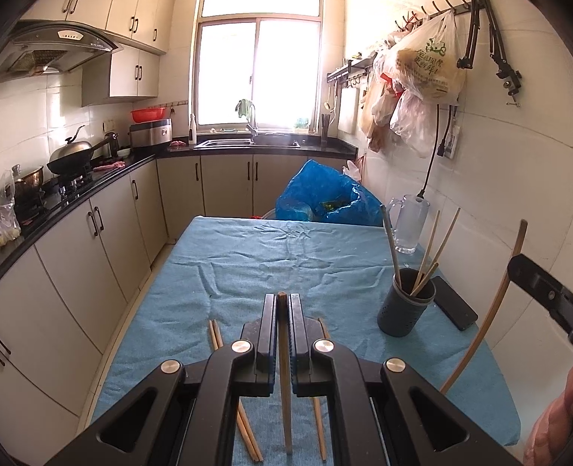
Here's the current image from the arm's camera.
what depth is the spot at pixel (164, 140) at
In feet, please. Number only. 4.5
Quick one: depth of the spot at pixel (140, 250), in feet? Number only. 4.2
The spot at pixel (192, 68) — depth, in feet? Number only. 5.1
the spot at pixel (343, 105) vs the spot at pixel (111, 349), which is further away spot at pixel (343, 105)
